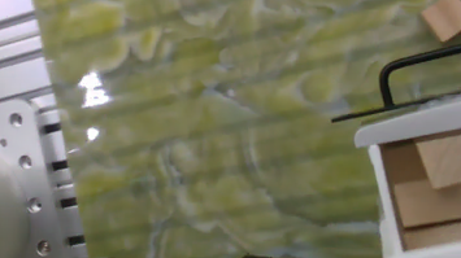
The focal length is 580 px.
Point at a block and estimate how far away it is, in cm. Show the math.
Location: (451, 156)
Edge pixels: (446, 136), (456, 183)
Span in pixels = √((456 − 446)² + (183 − 136)²) = 48 px
Actual span ≈ 2.7 cm
Depth = focal length × actual span / span in pixels = 580 × 2.7 / 48 = 32.6 cm
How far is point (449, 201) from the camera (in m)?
0.361
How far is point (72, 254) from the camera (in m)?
0.612
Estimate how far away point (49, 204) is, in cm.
60.8
